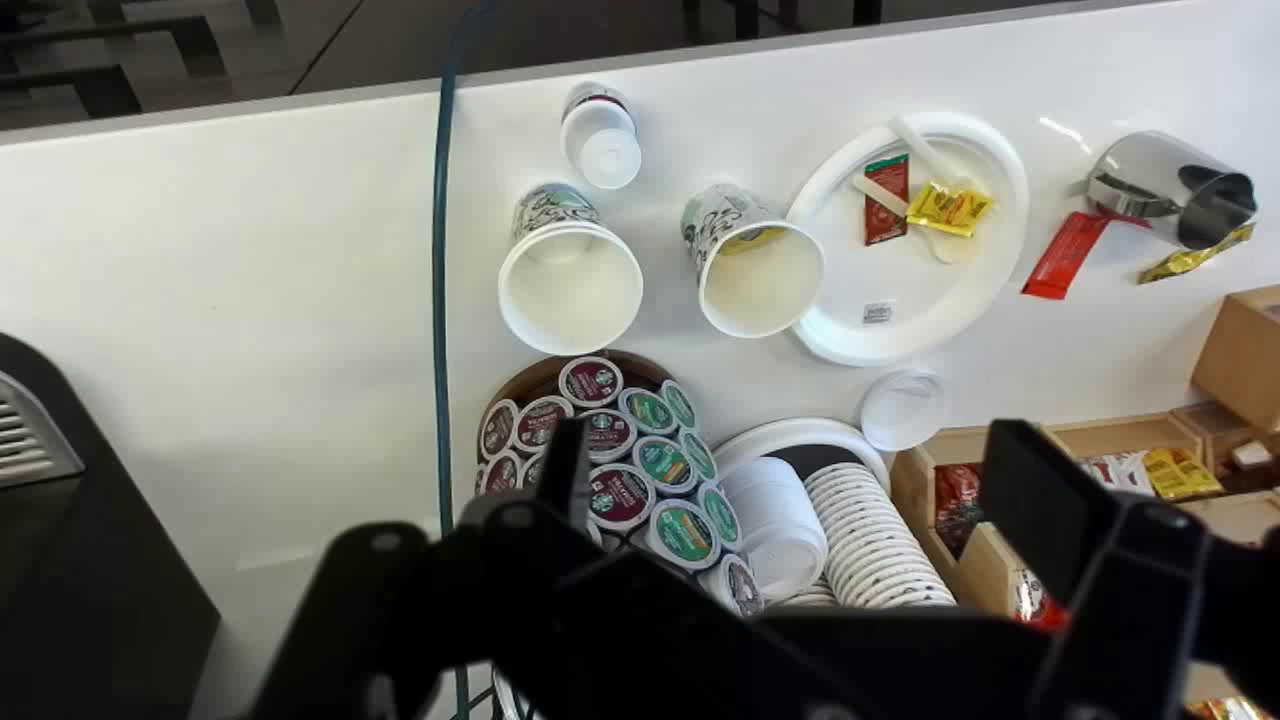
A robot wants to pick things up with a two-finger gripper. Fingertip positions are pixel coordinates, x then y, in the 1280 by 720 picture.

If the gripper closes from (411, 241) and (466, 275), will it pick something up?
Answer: No

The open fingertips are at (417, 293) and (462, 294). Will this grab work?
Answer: Yes

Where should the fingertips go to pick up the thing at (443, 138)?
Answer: [[419, 292], [459, 293]]

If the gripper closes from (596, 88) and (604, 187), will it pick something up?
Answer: No

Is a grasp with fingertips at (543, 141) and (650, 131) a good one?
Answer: Yes

